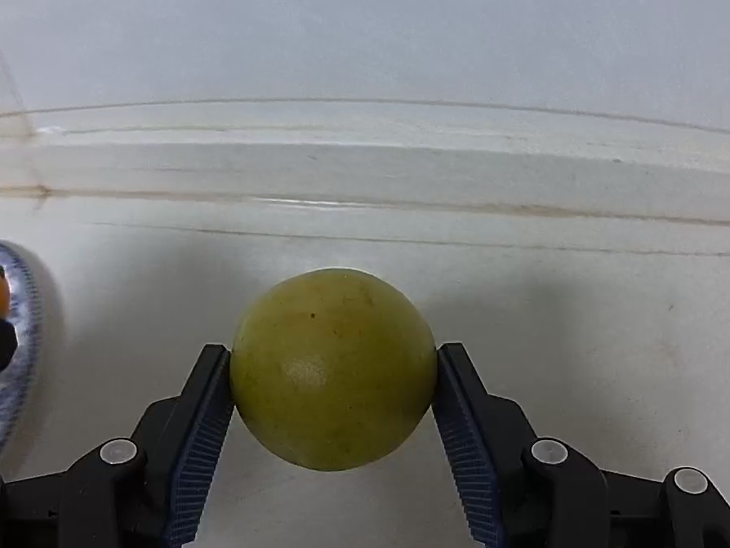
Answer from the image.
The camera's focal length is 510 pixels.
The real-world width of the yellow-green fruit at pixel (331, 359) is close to 0.045 m.
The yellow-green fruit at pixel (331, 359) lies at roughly 0.096 m from the camera.
